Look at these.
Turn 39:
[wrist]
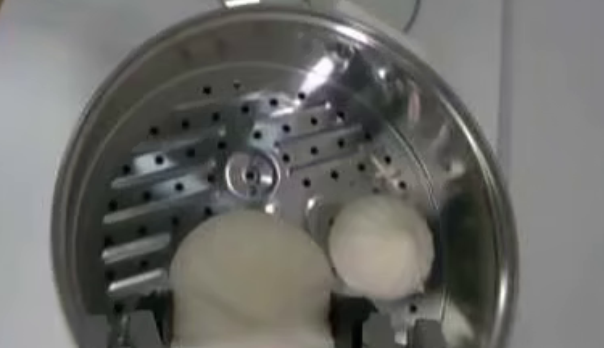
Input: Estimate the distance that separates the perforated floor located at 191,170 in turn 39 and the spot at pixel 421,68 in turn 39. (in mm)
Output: 177
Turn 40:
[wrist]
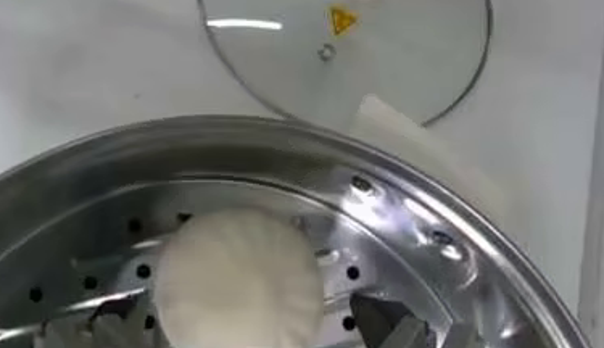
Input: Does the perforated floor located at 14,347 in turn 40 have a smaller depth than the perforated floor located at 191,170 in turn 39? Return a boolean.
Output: true
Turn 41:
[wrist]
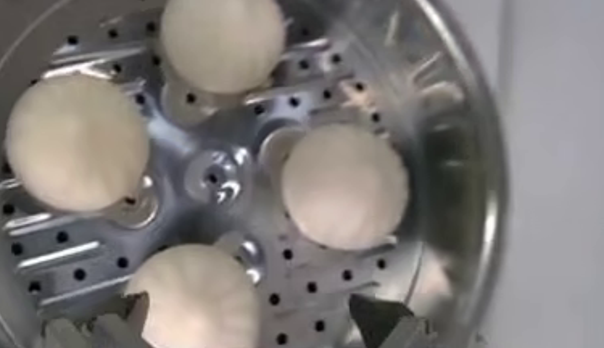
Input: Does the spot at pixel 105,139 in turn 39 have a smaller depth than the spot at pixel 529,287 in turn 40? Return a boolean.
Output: false
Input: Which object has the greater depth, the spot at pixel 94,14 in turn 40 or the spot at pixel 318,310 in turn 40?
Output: spot at pixel 94,14 in turn 40
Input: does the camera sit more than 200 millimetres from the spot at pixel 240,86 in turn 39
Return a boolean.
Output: true
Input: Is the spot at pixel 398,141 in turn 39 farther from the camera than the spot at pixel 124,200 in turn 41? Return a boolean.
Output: true
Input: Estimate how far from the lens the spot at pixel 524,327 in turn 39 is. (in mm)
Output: 563
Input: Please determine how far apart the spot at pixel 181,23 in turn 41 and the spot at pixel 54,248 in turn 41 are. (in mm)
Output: 147
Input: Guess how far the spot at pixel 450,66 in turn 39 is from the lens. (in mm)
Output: 679
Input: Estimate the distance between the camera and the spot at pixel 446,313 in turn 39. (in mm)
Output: 400
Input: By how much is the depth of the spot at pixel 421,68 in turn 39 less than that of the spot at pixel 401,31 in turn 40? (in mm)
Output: 114
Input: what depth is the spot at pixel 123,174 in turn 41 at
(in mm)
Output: 268
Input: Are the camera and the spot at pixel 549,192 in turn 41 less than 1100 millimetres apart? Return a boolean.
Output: true
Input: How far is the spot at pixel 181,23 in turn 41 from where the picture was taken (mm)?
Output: 298
